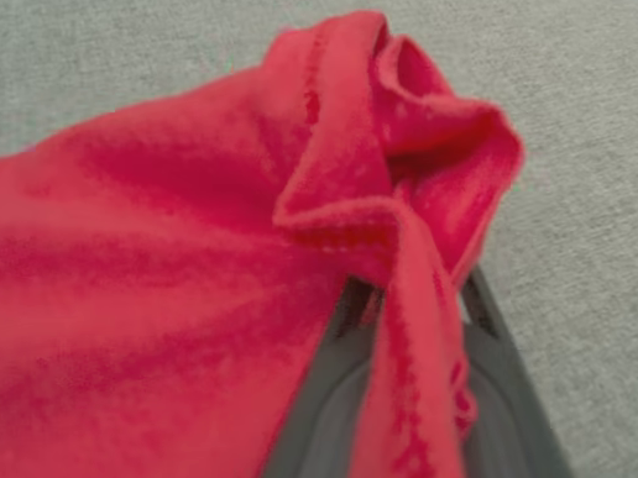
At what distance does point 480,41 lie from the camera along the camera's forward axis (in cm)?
19.8

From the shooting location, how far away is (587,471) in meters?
0.116

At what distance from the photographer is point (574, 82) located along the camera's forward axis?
0.187m

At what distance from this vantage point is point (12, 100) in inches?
6.86

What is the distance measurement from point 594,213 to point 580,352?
42 millimetres

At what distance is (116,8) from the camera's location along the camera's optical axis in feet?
0.665

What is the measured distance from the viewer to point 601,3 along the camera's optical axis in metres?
0.222

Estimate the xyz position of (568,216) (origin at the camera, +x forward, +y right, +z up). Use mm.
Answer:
(153, 65, 6)

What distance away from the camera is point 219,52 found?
0.190 metres

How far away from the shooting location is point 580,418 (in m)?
0.123

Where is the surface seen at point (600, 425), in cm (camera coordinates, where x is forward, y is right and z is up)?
(12.2, 5.8, -3.9)

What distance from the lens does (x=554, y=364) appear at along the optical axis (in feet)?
0.425

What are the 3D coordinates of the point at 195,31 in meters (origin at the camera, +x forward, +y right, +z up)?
(0.196, -0.039, 0.066)
